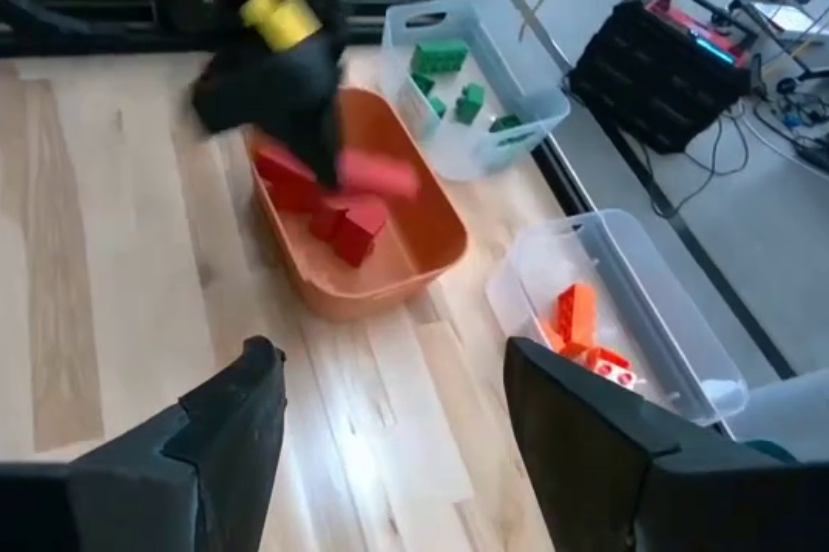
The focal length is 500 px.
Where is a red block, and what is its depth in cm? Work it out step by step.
Location: (358, 228)
Endpoints: (341, 221), (376, 238)
Apparent span = √((376 - 341)² + (238 - 221)²) = 39 px
True span ≈ 3.4 cm
Distance from the camera = focal length × true span / apparent span = 500 × 3.4 / 39 = 43.6 cm
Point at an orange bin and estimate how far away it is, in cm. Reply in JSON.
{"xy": [420, 244], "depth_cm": 47.7}
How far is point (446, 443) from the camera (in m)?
0.414
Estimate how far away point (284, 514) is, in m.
0.365
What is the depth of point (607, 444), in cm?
6.8
